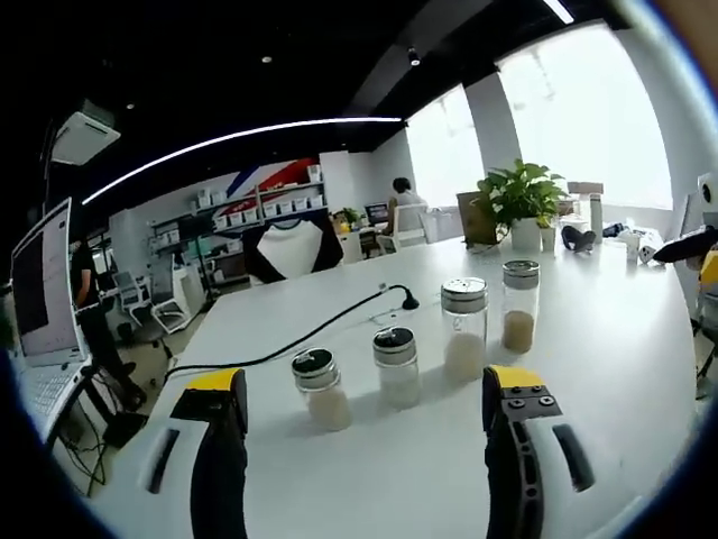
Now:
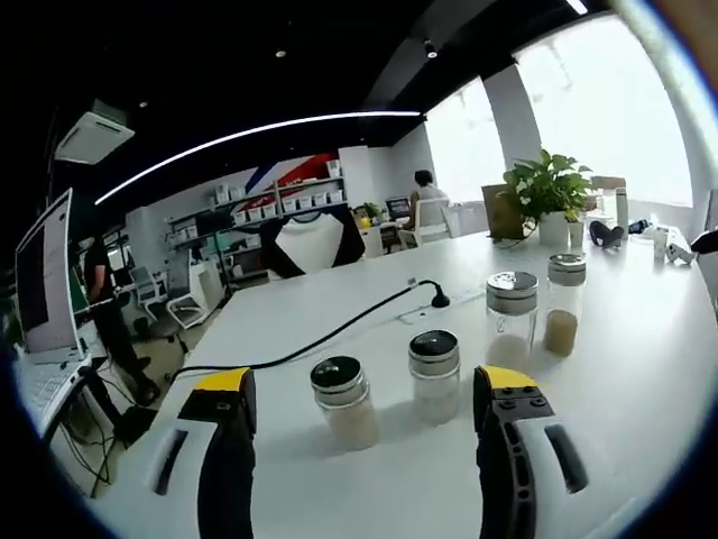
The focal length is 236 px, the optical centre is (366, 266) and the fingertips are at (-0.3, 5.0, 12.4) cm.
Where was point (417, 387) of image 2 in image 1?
[382, 376]
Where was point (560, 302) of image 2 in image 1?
[517, 304]
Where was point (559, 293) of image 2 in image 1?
[516, 296]
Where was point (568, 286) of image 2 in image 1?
[522, 290]
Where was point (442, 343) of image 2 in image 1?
[401, 337]
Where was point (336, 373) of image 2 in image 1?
[312, 362]
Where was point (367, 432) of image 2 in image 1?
[341, 416]
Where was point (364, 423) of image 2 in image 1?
[337, 408]
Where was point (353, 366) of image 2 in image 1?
[326, 357]
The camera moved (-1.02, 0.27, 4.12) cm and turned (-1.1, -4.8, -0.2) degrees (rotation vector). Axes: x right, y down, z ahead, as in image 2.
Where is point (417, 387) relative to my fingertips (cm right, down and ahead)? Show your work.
In image 1: (382, 376)
Lens distortion: too large to triangulate
Depth by eye ≈ 18.4 cm
Right of the camera ≈ 4.5 cm
Down from the camera ≈ 10.6 cm
From the fingertips = (right, down, depth) − fingertips = (4.5, 10.6, 18.4) − (-0.3, 5.0, 12.4) = (4.8, 5.6, 6.0) cm
If I closed now, would that point be between the fingertips? no
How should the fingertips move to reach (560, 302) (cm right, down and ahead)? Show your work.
In image 1: (517, 304)
Lens distortion: too large to triangulate
Depth by eye ≈ 20.4 cm
Right of the camera ≈ 22.6 cm
Down from the camera ≈ 4.2 cm
From the fingertips = (right, down, depth) − fingertips = (22.6, 4.2, 20.4) − (-0.3, 5.0, 12.4) = (22.9, -0.8, 8.0) cm
If I closed now, would that point be between the fingertips? no
